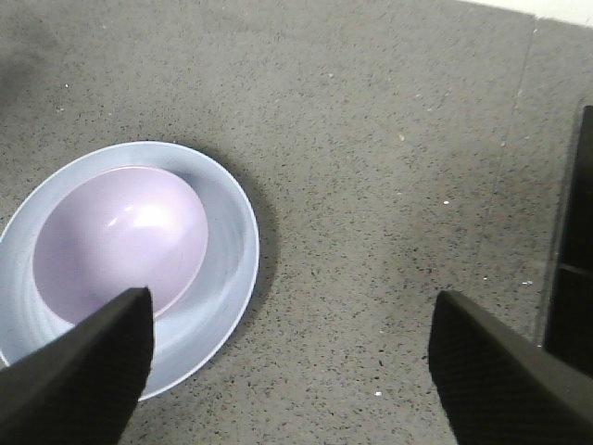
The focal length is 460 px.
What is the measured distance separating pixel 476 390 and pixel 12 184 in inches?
19.25

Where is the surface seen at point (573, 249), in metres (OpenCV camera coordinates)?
(0.226, 0.033, 0.383)

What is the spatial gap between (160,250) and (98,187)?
0.242 ft

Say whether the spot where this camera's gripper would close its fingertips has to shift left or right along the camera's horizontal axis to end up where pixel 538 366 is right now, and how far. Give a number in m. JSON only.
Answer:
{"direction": "right", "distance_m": 0.043}

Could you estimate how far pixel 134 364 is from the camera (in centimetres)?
10.7

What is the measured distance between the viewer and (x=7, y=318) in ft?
1.24

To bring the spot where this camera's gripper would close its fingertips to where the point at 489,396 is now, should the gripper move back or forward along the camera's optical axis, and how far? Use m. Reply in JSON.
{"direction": "back", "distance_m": 0.028}

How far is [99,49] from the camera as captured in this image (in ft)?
1.75

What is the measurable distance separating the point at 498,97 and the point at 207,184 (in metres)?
0.30

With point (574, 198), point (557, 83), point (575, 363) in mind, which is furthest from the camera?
point (557, 83)

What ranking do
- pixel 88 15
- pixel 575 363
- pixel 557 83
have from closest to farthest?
pixel 575 363 < pixel 557 83 < pixel 88 15

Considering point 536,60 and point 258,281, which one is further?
point 536,60

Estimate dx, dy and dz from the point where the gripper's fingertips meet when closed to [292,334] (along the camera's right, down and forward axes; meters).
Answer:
(-0.005, 0.071, 0.253)

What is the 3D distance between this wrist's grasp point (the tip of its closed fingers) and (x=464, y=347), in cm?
4.1

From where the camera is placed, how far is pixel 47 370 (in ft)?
0.25

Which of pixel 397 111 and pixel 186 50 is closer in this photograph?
pixel 397 111

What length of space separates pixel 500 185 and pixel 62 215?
0.38 metres

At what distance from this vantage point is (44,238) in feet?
1.19

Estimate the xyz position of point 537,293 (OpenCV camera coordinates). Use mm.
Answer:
(192, 67, 374)

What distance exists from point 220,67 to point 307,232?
0.22 m

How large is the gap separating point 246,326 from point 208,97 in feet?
0.81

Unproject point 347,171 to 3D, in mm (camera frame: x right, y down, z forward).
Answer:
(47, -37, 437)

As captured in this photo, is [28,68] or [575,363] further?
[28,68]

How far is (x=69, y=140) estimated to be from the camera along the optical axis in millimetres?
479

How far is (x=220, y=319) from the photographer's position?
368 millimetres

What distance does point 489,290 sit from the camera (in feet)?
1.24

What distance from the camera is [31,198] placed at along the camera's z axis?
41.4 cm
